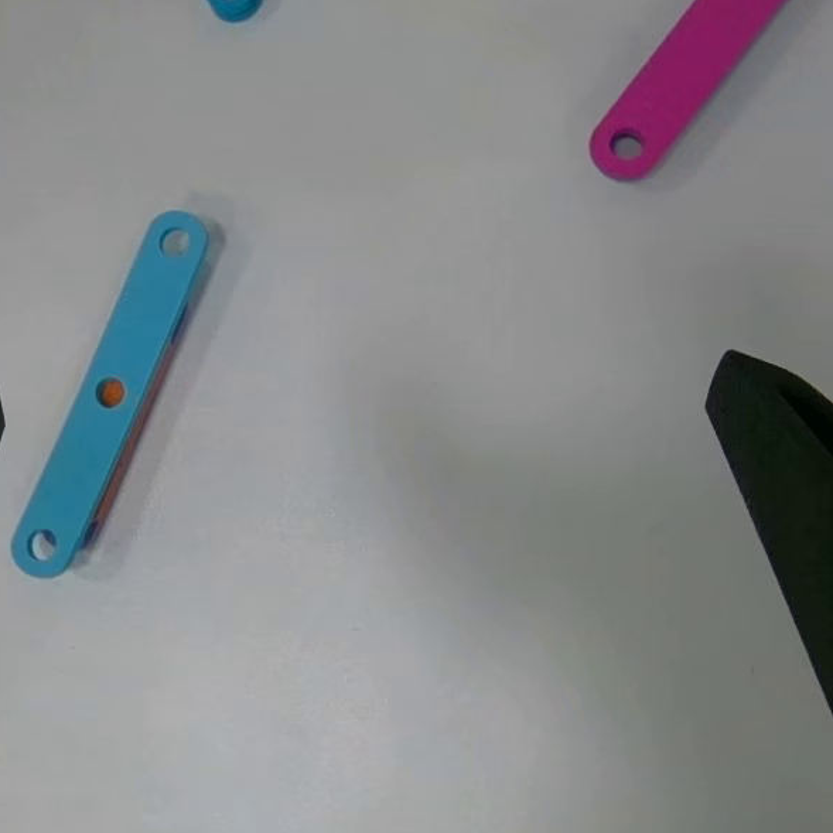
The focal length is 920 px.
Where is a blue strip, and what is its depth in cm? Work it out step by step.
Pixel: (161, 276)
Edge pixels: (35, 575), (193, 215)
Size in the image = √((193 − 35)² + (575 − 215)²) = 393 px
True size ≈ 11.8 cm
Distance = focal length × true size / size in the image = 920 × 11.8 / 393 = 27.6 cm
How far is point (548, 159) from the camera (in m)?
0.27
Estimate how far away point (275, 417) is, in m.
0.28
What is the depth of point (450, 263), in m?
0.28
